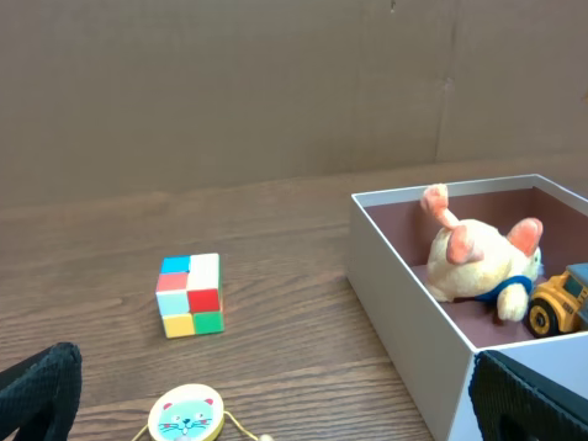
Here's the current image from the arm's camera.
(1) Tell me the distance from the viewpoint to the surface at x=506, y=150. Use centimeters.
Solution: Roughly 68.7 cm.
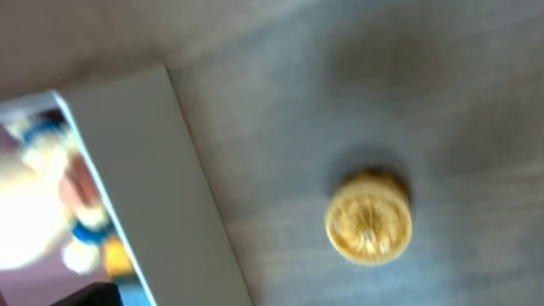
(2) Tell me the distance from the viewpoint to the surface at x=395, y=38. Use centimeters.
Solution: Roughly 24.6 cm.
